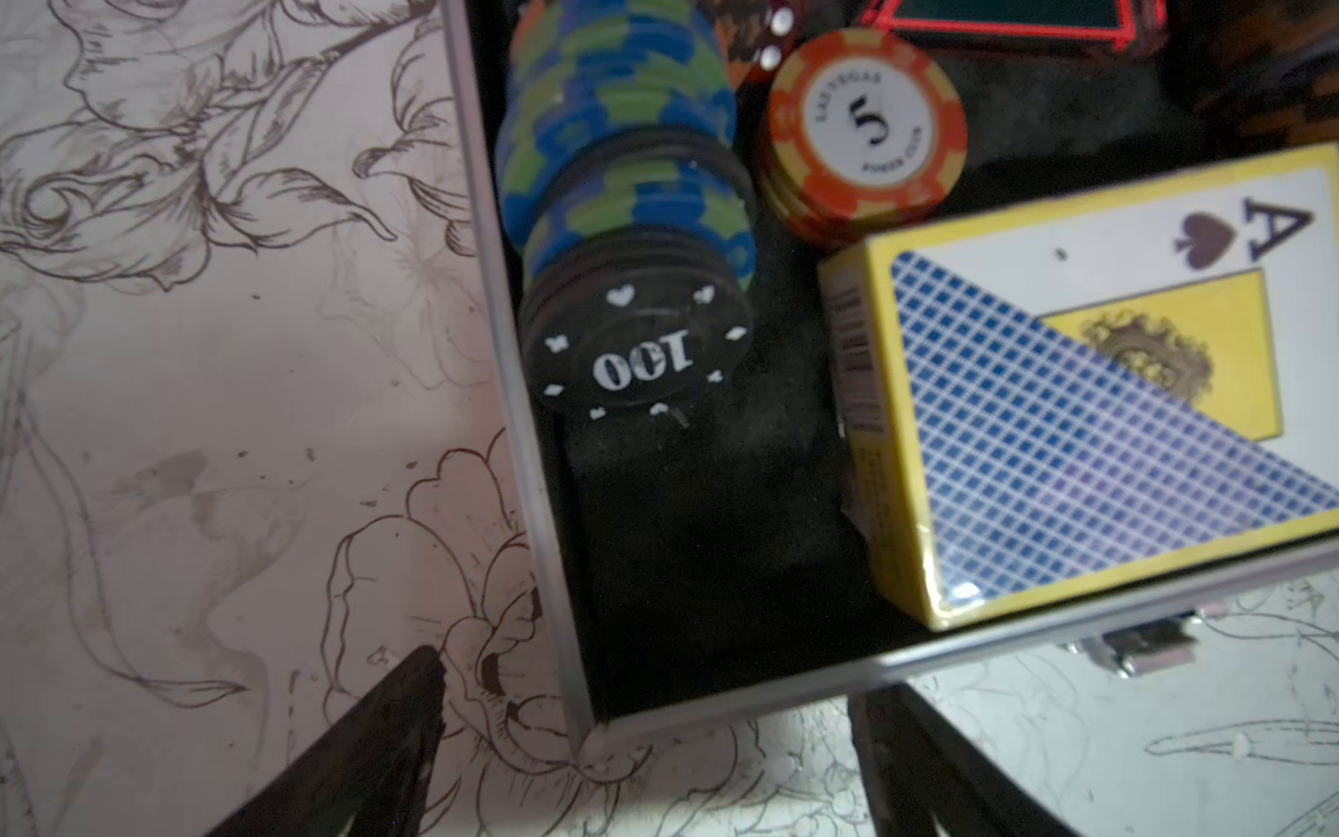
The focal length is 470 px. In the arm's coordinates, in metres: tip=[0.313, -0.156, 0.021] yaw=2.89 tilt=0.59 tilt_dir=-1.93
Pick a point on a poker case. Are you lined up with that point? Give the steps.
Poker case: pixel (858, 660)
Where the gripper would land: (644, 652)
Gap right in the image ~ 0.035 m
Gap up in the image ~ 0.009 m
Image right, in the arm's axes = (cos(yaw), sin(yaw)) = (cos(2.89), sin(2.89)) = (-0.969, 0.249)
Image up, in the arm's axes = (-sin(yaw), cos(yaw)) = (-0.249, -0.969)
Move = gap right * image right + gap up * image up = 0.035 * (-0.969, 0.249) + 0.009 * (-0.249, -0.969) = (-0.036, 0.000) m
Target = tip + move = (0.313, -0.156) + (-0.036, 0.000) = (0.277, -0.156) m
Distance to move = sqrt((-0.036)**2 + 0.000**2) = 0.036 m
Lined up (within 0.02 m)? 0.036 >= 0.02, so no
